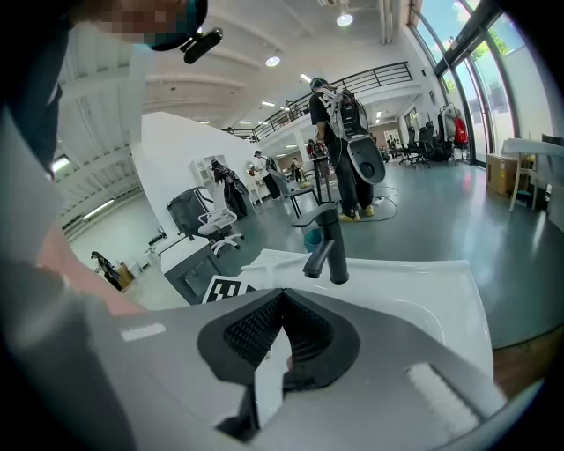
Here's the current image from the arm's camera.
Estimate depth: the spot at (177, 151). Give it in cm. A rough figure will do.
about 246 cm
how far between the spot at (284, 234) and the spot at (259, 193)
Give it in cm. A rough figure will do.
about 316 cm
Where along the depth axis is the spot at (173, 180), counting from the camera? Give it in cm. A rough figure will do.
about 234 cm
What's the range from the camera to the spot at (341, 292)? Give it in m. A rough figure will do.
about 0.24 m
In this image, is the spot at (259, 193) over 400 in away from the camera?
no
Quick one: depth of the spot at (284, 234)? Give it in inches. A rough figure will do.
about 65 in
